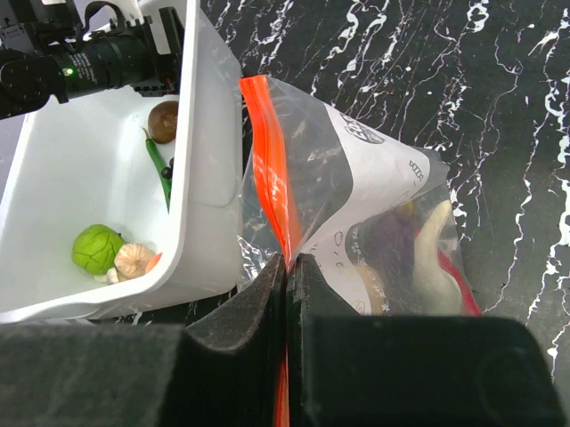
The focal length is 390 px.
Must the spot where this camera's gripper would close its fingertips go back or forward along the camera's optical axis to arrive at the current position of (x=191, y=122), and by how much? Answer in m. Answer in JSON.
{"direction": "forward", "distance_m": 0.253}

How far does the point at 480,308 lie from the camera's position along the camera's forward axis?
332 mm

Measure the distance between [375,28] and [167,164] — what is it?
364 mm

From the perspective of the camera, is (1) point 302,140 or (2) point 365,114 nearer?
(1) point 302,140

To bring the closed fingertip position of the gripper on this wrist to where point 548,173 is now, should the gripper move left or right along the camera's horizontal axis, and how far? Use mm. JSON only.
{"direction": "right", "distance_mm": 244}

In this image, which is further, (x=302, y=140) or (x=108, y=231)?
(x=108, y=231)

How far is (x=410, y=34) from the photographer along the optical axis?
0.479 m

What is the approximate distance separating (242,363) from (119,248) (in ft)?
1.706

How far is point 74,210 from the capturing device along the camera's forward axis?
23.14 inches

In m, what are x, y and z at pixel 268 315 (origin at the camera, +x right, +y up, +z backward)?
(-0.004, -0.024, -0.093)

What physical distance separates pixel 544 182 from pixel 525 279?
0.094 m

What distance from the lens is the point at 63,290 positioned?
53.7 centimetres

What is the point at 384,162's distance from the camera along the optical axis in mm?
151

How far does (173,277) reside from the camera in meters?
0.373

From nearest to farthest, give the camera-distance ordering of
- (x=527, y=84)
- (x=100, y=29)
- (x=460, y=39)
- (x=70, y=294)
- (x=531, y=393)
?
(x=531, y=393) < (x=527, y=84) < (x=460, y=39) < (x=100, y=29) < (x=70, y=294)

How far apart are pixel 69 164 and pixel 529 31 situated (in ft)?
2.094

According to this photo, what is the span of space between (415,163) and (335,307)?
0.094 metres

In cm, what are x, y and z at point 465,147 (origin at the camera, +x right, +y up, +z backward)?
(18.8, 6.9, -39.1)

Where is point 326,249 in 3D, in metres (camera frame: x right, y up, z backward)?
(0.016, -0.013, -0.144)

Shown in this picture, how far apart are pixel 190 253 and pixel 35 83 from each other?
0.723ft

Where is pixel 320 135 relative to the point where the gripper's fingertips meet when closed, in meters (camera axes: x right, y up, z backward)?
(0.012, 0.049, -0.001)

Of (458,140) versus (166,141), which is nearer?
(458,140)

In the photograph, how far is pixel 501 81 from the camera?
1.300 feet

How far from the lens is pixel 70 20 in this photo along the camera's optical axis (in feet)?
1.351

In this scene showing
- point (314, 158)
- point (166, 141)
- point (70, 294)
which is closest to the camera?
point (314, 158)

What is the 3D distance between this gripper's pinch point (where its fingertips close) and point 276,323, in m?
0.043

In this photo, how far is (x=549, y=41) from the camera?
385 millimetres
